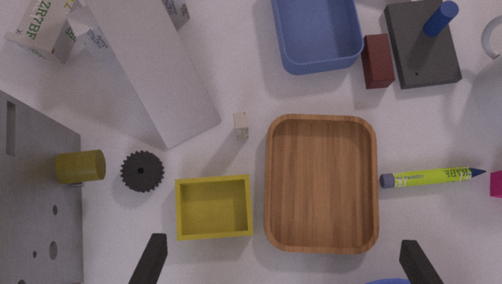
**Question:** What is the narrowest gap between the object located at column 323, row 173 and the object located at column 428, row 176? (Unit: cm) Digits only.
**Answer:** 0.7

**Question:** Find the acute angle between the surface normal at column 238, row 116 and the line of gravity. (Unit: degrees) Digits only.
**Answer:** 0

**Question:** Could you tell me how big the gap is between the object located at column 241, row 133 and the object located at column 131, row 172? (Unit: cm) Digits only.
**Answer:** 9.5

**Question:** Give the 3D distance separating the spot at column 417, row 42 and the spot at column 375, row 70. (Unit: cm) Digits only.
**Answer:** 7.6

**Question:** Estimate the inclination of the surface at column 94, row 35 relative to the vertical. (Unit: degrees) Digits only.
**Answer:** 0

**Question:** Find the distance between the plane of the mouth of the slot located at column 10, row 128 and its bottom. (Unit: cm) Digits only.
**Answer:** 0.5

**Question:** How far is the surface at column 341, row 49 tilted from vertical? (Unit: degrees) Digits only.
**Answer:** 90

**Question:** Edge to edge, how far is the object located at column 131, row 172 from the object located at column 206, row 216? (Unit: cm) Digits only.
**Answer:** 1.9

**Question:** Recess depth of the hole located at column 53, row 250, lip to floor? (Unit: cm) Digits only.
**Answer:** 0.4

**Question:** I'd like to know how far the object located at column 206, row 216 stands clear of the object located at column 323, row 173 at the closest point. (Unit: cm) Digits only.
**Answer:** 1.3

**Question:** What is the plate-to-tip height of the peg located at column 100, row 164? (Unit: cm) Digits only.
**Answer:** 4.3

